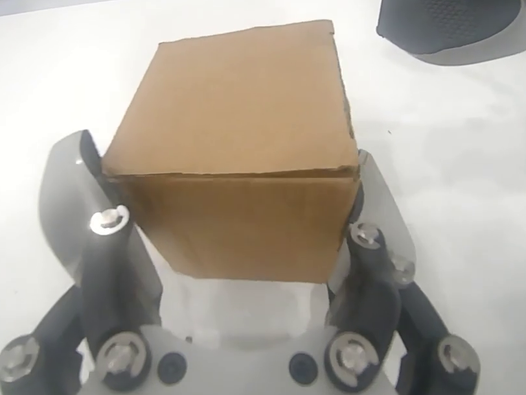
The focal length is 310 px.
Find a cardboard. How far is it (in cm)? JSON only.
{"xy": [232, 152], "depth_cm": 9.4}
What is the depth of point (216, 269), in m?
0.140
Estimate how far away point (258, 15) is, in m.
0.321
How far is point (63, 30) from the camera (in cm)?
36.5
